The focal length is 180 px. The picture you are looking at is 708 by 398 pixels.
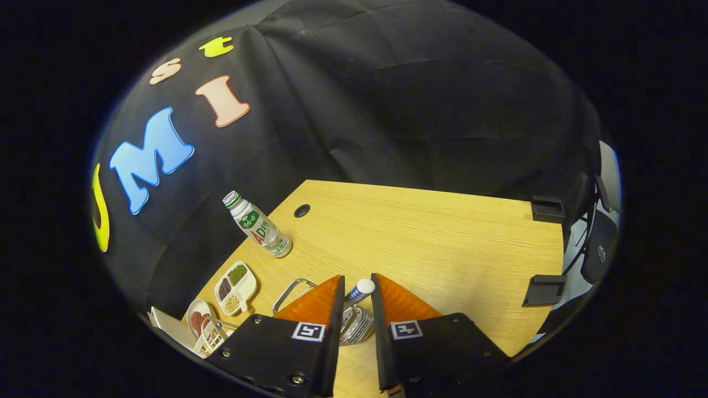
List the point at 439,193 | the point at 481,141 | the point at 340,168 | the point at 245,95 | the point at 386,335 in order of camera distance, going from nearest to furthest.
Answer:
the point at 386,335
the point at 439,193
the point at 481,141
the point at 245,95
the point at 340,168

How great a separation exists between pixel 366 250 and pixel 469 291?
18.7cm

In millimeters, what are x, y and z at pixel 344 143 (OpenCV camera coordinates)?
(-60, -319, 757)

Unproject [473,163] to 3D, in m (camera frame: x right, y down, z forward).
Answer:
(0.385, -0.165, 0.505)

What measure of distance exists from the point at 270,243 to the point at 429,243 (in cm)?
29.8

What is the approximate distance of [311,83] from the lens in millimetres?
577

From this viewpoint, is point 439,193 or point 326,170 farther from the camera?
point 326,170

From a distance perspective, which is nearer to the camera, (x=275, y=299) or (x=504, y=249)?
(x=504, y=249)

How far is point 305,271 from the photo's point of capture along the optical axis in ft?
1.040

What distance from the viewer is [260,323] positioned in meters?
0.058

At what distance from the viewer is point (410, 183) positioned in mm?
767

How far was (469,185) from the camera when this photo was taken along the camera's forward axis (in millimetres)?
572

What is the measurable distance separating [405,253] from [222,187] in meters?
0.634

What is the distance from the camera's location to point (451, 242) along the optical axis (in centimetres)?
24.9

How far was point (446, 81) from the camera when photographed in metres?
0.346

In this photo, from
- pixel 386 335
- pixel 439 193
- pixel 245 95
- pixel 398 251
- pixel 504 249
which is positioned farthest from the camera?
pixel 245 95

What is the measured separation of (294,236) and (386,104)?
590 millimetres

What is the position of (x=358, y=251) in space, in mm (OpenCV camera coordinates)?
(-1, 92, 313)

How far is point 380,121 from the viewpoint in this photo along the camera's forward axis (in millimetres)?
626

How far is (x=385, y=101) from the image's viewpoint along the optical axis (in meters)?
0.549

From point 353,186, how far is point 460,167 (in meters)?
0.388

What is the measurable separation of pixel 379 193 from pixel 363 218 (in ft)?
0.284
